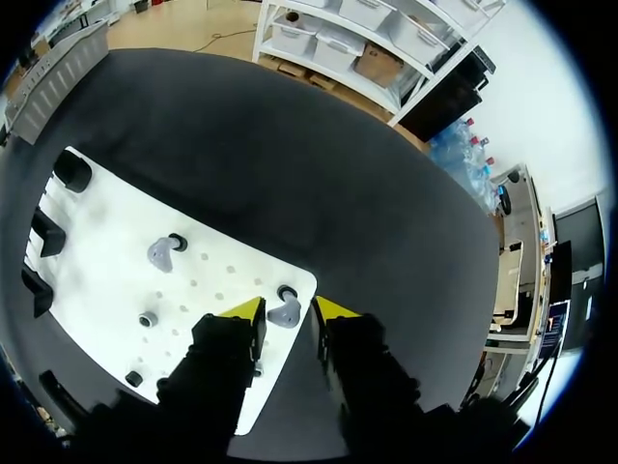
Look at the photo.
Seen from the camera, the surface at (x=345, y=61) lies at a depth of 0.972 m.
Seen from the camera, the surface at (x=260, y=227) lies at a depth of 0.147 m.
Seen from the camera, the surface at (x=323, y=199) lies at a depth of 0.165 m.
